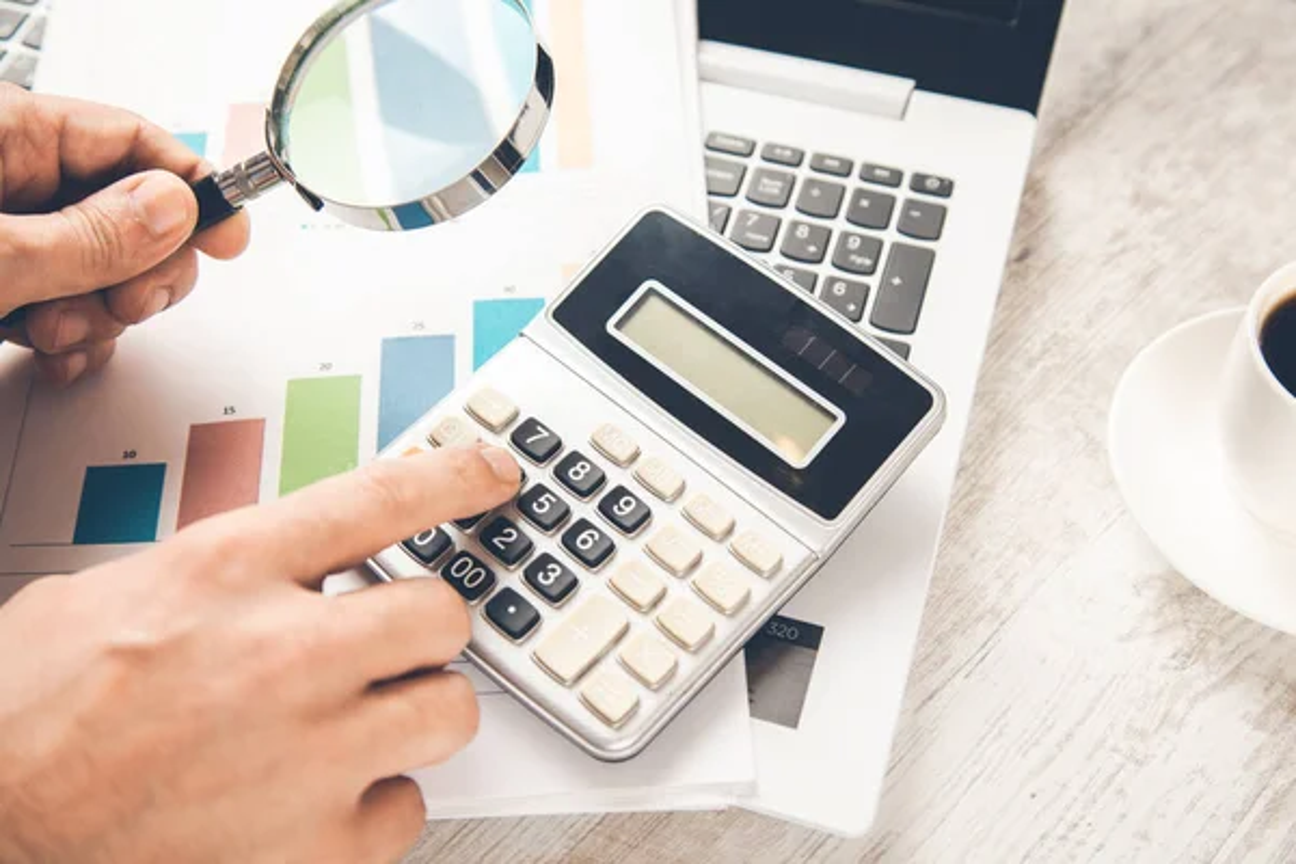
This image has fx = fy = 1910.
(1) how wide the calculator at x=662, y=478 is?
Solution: 111 millimeters
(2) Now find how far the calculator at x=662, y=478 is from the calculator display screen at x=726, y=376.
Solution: 39 millimeters
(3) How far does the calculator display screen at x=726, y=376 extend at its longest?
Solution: 71 millimeters
